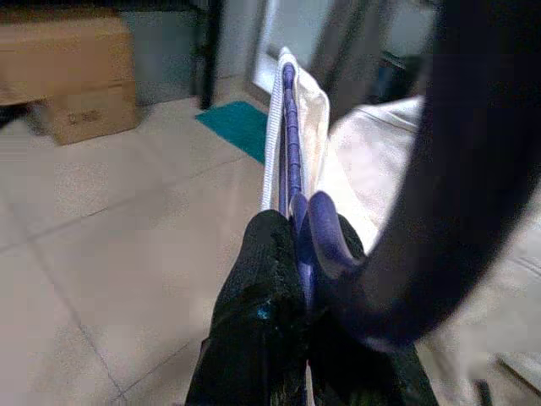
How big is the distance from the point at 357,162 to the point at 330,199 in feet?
0.882

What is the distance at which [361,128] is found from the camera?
33.0 centimetres

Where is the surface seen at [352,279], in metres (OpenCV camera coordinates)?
(0.016, 0.016, 0.066)

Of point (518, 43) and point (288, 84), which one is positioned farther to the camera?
point (288, 84)

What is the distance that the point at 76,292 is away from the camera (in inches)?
36.74

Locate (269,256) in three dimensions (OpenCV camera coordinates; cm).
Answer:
(0.0, 1.2, 6.9)

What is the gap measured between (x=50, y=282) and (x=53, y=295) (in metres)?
0.044

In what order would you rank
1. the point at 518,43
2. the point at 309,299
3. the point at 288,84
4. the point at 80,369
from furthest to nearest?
1. the point at 80,369
2. the point at 288,84
3. the point at 309,299
4. the point at 518,43

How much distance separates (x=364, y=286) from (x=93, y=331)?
3.253 feet

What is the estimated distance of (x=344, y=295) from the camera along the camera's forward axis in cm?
6.7

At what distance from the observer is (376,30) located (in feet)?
3.541

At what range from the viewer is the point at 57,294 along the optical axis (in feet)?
3.020

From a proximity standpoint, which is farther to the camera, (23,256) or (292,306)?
(23,256)

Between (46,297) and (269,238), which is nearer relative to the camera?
(269,238)

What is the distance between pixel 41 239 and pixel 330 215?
1.173 m

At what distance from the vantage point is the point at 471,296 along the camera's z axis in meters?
0.056

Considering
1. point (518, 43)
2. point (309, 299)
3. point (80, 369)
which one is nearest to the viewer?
point (518, 43)

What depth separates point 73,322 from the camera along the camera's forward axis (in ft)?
2.895

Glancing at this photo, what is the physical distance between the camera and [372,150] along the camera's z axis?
0.332 meters

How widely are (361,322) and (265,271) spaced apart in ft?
0.067

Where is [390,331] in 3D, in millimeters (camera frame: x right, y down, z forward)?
(22, 24, 61)

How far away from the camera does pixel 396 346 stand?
62 millimetres

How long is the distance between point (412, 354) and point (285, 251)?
0.099 ft
